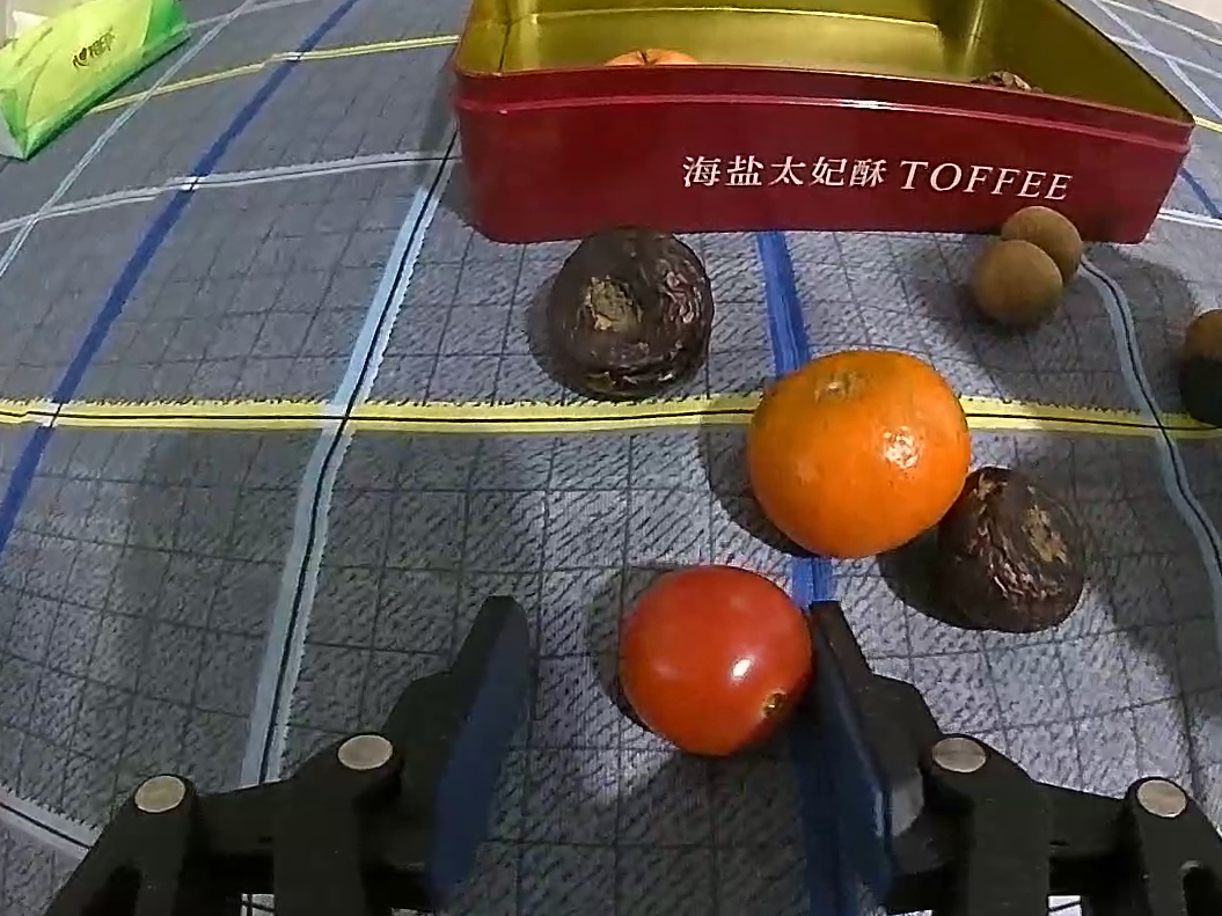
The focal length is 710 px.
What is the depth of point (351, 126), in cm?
23.9
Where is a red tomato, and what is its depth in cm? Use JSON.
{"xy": [715, 659], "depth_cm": 10.1}
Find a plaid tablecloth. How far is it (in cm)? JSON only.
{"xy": [78, 576], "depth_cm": 12.9}
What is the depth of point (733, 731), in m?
0.101
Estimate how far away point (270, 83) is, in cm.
27.0
